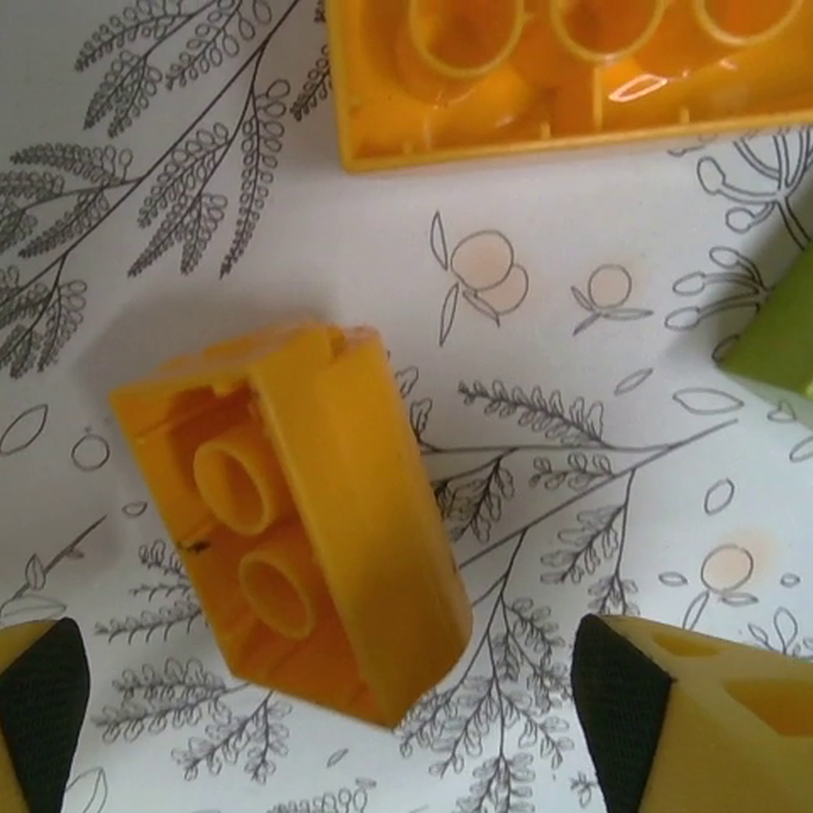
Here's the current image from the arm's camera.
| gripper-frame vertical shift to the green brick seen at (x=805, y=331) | up: 41 mm |
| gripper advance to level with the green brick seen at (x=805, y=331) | 19 mm |
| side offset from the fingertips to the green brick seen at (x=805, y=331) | right: 67 mm |
